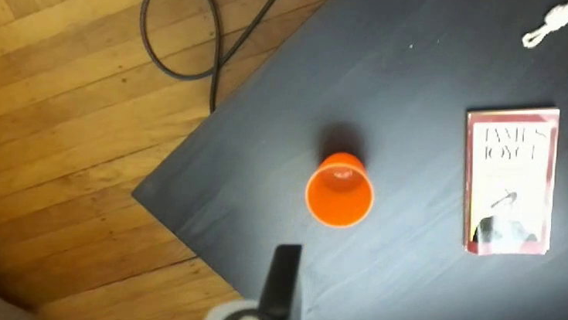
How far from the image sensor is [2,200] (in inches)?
55.85

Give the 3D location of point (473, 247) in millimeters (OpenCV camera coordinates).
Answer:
(242, 112, 697)

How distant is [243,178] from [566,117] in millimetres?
403

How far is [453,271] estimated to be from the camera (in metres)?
0.73

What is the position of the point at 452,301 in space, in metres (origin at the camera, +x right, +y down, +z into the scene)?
(0.228, 0.192, 0.738)

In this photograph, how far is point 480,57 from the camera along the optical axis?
65.0 centimetres

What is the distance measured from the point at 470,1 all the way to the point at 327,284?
39.9 cm

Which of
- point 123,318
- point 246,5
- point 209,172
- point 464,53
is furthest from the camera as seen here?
point 123,318

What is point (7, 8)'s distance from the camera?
1.30 metres

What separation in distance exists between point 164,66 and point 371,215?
714 millimetres

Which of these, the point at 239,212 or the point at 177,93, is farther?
the point at 177,93

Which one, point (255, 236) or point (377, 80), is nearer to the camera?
point (377, 80)

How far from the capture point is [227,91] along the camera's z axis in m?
1.27

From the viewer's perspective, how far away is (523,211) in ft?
2.21

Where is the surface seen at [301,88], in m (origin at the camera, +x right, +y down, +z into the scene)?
(0.022, -0.085, 0.692)

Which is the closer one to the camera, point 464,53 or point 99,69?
point 464,53

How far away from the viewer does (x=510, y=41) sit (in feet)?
2.10

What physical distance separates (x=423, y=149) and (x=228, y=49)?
662 mm

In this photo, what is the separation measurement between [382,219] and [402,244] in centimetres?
4.5

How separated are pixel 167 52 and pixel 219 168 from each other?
23.73 inches

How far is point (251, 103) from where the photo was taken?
2.315ft

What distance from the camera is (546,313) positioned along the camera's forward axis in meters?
0.72

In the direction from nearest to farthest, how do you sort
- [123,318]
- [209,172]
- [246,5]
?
[209,172], [246,5], [123,318]
